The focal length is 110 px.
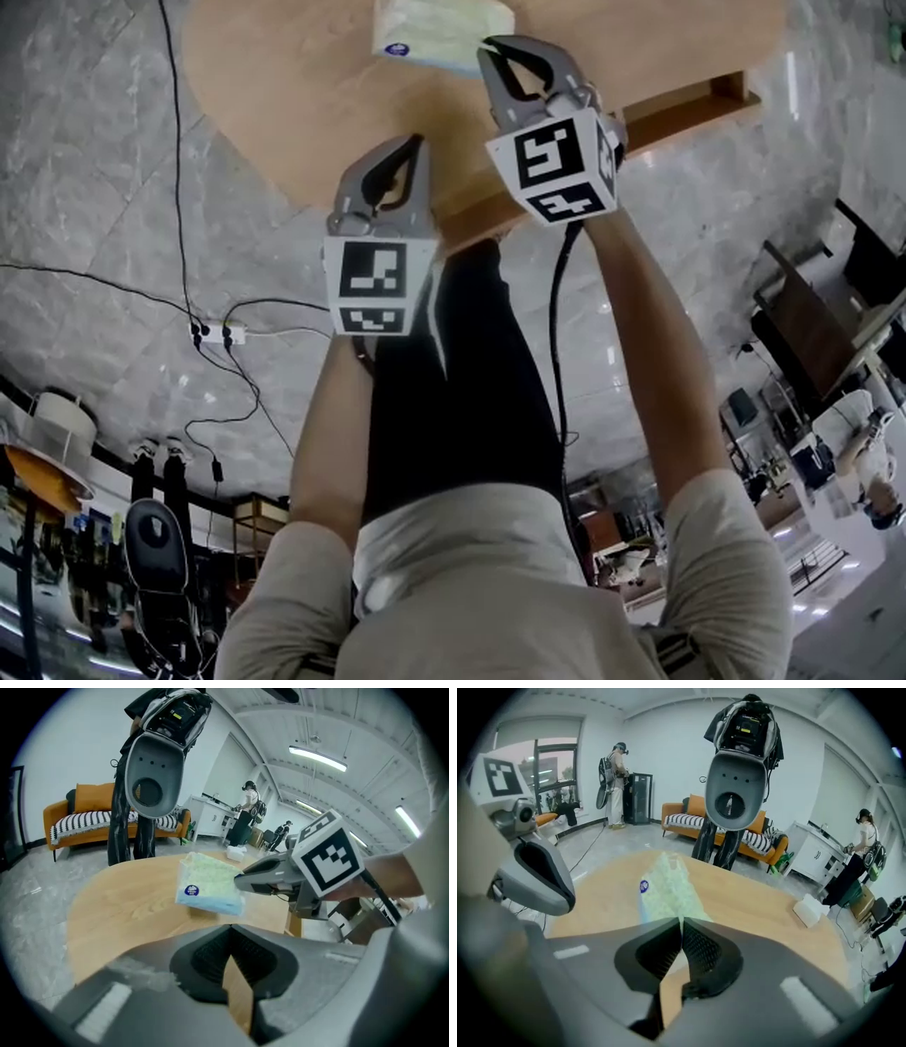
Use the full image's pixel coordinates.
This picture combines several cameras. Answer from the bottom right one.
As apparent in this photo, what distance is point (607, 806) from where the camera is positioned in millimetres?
1571

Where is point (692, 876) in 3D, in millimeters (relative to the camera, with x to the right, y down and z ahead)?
(28, 35, 334)

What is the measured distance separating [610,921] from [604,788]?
7.198ft

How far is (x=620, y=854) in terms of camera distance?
1177 millimetres

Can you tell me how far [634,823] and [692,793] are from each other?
1.310m

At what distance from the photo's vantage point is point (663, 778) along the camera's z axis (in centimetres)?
169.9

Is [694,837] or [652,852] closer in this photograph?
[652,852]

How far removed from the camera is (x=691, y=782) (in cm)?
157.0

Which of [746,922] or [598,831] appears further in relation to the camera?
[598,831]

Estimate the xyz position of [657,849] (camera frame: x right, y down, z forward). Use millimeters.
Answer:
(-351, -218, 1379)

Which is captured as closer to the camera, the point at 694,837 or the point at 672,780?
the point at 694,837

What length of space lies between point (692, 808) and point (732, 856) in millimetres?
1135

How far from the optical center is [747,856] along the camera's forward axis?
4.987 ft

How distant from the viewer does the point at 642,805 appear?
1.931 m

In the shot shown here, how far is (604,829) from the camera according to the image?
5.703 ft

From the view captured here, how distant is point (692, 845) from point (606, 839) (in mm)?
1383

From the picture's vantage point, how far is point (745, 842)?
1.121m

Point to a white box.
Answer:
(806,912)
